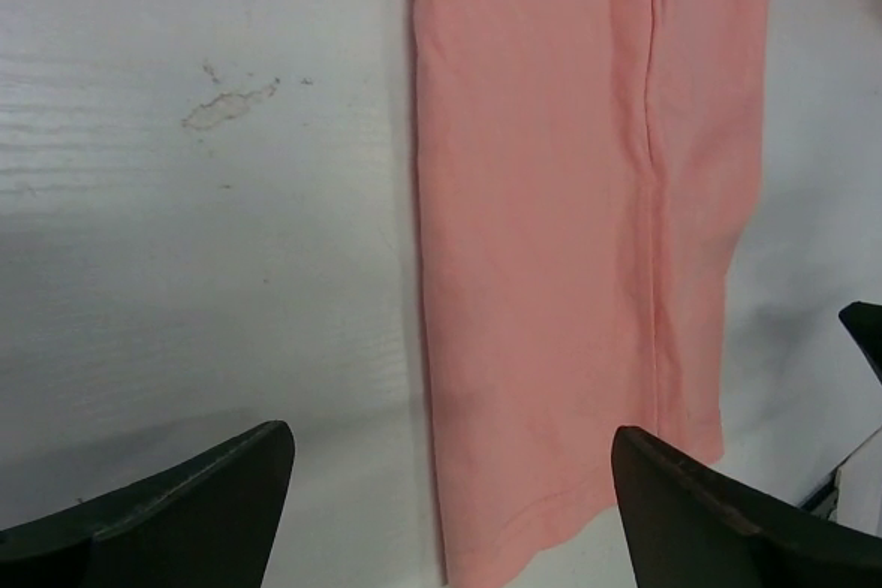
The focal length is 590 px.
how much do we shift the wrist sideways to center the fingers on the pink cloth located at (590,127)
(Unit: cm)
5.2 cm to the right

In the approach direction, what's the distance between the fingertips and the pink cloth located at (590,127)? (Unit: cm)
14.0 cm

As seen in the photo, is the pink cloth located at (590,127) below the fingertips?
no

